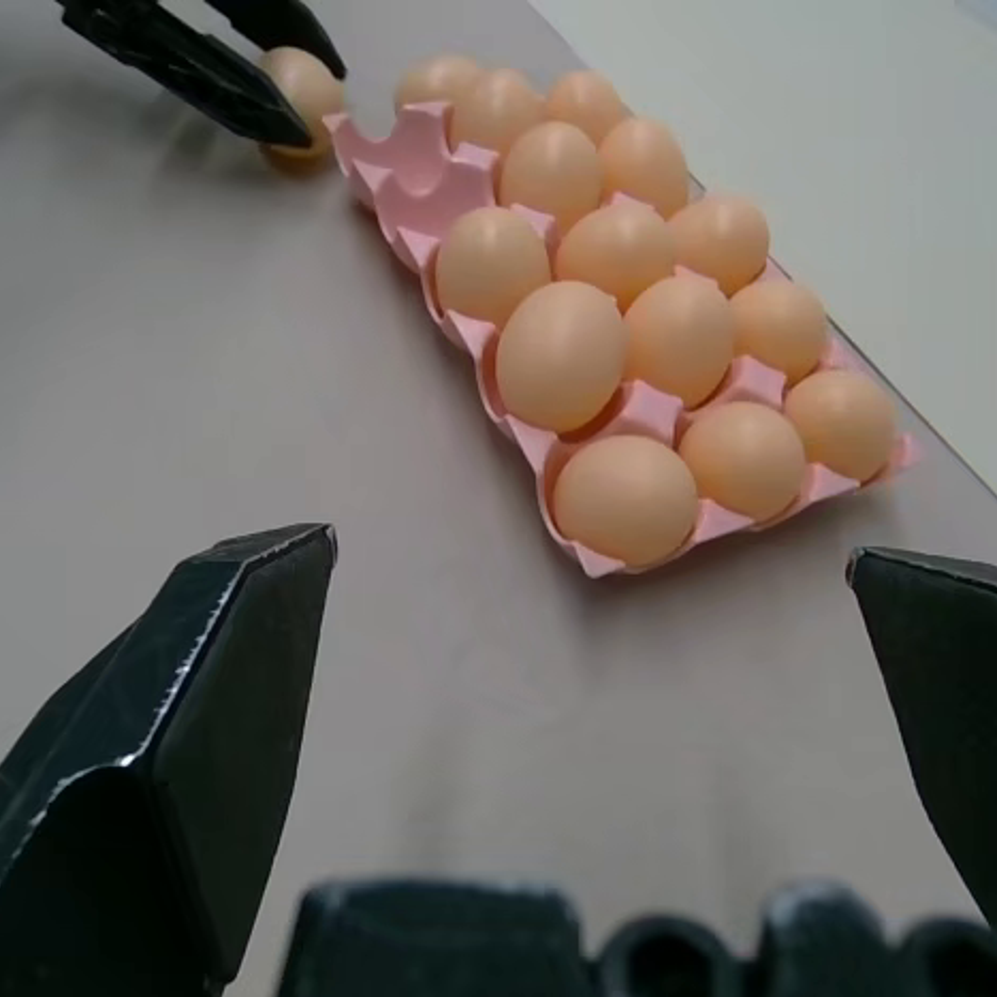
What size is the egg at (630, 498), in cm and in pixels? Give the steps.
True span ≈ 4.2 cm
Endpoints: (564, 468), (692, 527)
Span in pixels = √((692 − 564)² + (527 − 468)²) = 141 px
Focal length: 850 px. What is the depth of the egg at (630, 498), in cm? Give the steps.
Distance from the camera = focal length × true span ÷ span in pixels = 850 × 4.2 ÷ 141 = 25.3 cm
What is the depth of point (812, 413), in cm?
28.0
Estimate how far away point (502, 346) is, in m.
0.270
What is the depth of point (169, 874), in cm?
6.1
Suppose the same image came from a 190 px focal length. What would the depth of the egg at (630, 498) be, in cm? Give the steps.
Distance from the camera = focal length × true span ÷ span in pixels = 190 × 4.2 ÷ 141 = 5.7 cm
